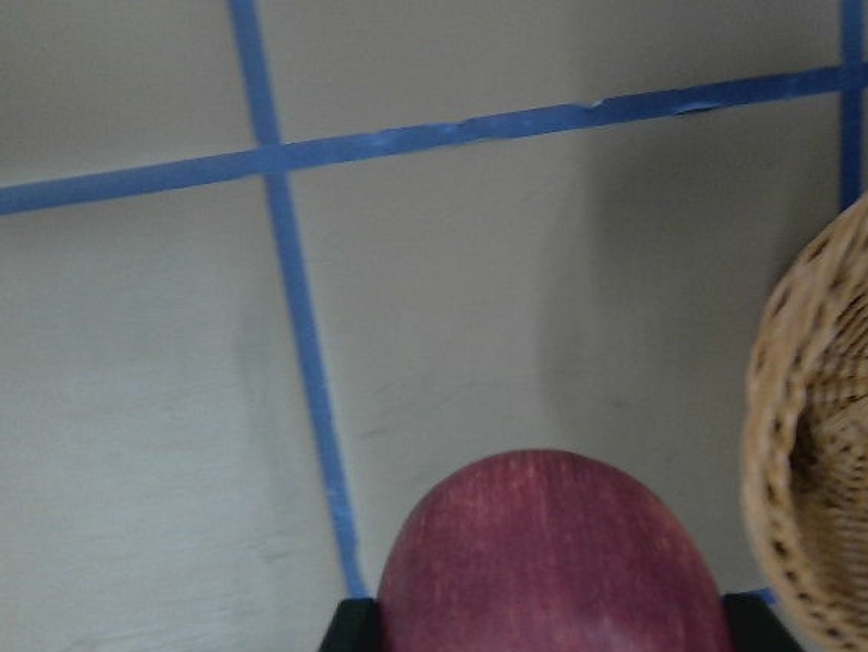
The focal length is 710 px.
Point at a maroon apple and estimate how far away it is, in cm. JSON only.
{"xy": [549, 599], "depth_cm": 13.0}
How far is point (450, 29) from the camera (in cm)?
27.1
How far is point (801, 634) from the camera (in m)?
0.360
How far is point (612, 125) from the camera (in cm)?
28.7
